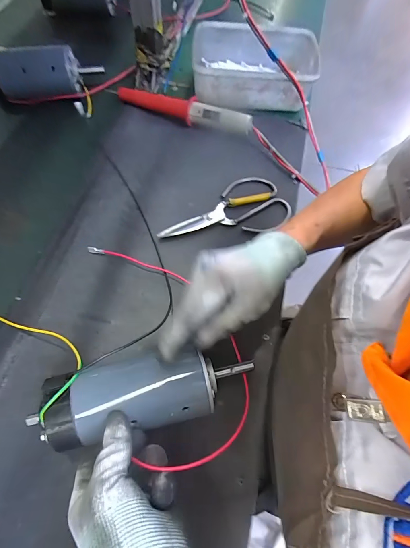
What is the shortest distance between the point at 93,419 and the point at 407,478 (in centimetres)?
23.7

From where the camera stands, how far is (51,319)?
0.367 metres

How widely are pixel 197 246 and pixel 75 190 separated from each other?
0.218 metres

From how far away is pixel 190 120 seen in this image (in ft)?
1.754

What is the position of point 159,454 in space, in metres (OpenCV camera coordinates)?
(-0.039, 0.153, 0.236)

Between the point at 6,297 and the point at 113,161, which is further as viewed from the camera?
the point at 113,161

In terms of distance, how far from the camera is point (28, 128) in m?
0.566

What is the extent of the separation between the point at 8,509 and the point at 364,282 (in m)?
0.388

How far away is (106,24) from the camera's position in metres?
0.801

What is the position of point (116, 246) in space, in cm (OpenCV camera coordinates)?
(-12.7, -3.7, 42.3)

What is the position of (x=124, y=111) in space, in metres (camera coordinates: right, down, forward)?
(-0.153, -0.300, 0.575)

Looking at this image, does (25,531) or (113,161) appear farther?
(113,161)

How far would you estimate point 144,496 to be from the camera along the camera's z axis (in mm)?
195

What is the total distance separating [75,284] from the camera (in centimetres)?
39.4

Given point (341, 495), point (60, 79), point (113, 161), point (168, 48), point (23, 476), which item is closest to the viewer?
point (341, 495)

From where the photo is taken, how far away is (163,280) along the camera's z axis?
39.9cm

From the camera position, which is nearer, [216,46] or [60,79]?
[60,79]

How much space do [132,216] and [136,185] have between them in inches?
2.25

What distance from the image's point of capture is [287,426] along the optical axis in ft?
0.691

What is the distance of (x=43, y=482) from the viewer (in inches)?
11.21

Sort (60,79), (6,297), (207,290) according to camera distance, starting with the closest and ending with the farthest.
1. (207,290)
2. (6,297)
3. (60,79)

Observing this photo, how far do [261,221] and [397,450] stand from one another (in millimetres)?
355

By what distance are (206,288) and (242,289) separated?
3.2 centimetres
